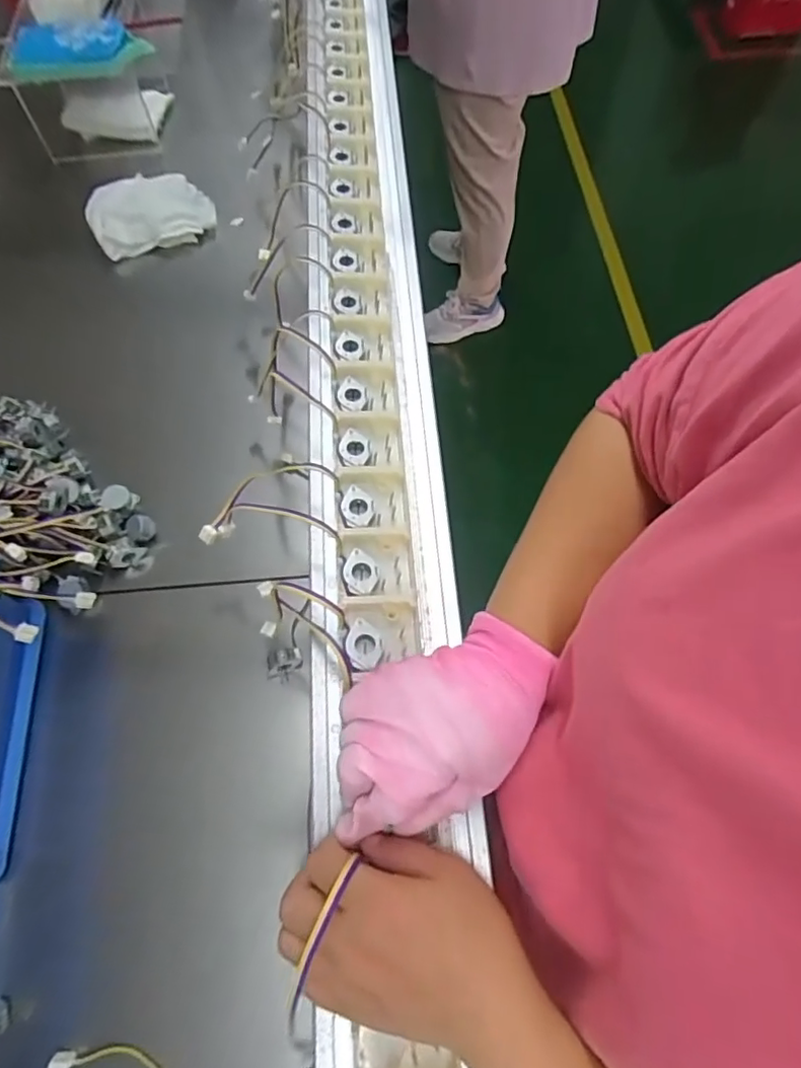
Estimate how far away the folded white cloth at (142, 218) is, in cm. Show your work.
Opposite edges: (89, 228), (210, 199)
Actual size ≈ 15.7 cm
Apparent size = sqrt((210 - 89)^2 + (228 - 199)^2) = 124 px
Focal length ≈ 590 px
Distance from the camera = focal length * actual size / apparent size = 590 * 15.7 / 124 = 74.7 cm
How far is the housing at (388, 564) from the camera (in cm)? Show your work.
Opposite edges: (342, 568), (412, 568)
Actual size ≈ 4.8 cm
Apparent size = 412 - 342 = 70 px
Distance from the camera = focal length * actual size / apparent size = 590 * 4.8 / 70 = 40.5 cm
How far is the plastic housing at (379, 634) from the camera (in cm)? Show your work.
Opposite edges: (371, 597), (371, 669)
Actual size ≈ 4.8 cm
Apparent size = 669 - 597 = 72 px
Distance from the camera = focal length * actual size / apparent size = 590 * 4.8 / 72 = 39.3 cm
